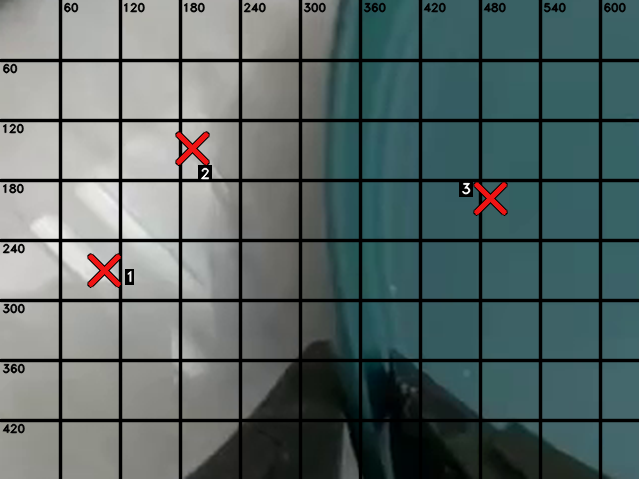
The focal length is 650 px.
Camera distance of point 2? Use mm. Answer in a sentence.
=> It's 118mm away.
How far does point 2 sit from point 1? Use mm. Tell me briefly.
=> About 27mm, straight-line.
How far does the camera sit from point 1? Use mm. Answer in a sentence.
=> It's 110mm away.
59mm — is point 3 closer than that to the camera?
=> No
